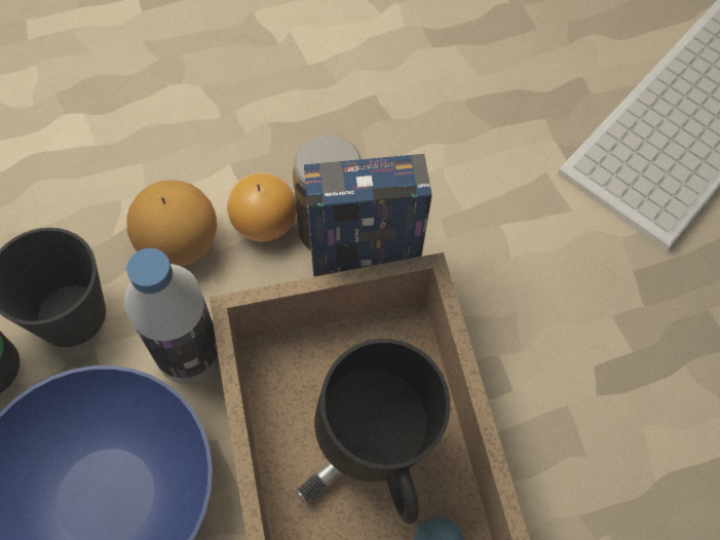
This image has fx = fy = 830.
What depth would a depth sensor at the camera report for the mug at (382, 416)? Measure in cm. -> 66.0 cm.
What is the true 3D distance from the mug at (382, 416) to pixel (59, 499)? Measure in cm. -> 27.2 cm.
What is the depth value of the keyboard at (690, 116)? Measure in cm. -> 85.2 cm.
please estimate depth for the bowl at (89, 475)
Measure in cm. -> 69.2 cm.
